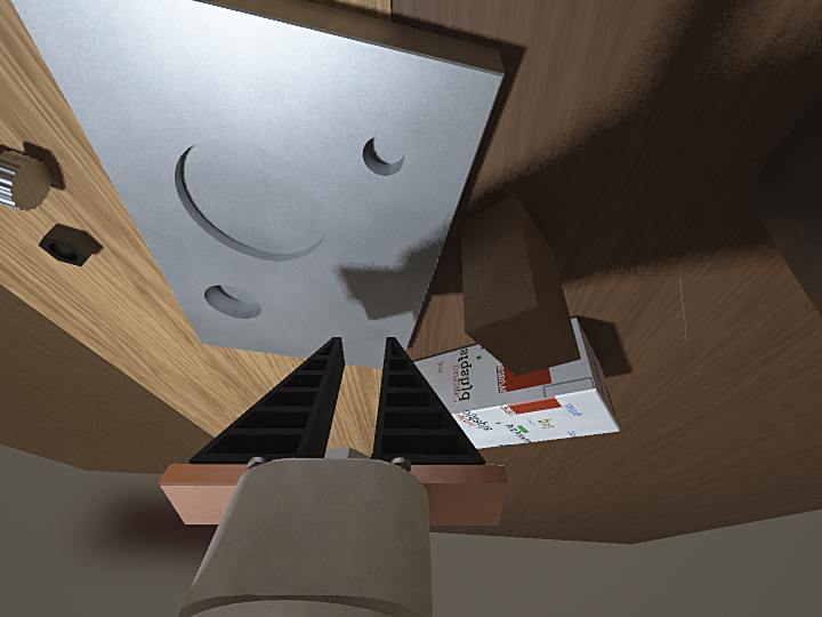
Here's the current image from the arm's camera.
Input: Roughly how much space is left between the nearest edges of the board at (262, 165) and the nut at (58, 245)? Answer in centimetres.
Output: 3.8 cm
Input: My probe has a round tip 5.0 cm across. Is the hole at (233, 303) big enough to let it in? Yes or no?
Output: no
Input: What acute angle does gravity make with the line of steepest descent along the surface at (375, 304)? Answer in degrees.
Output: 90 degrees
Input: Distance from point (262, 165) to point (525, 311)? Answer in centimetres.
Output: 9.2 cm
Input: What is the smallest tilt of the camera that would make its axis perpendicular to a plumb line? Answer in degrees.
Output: 37 degrees
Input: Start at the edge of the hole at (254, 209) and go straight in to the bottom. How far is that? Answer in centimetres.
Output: 0.4 cm
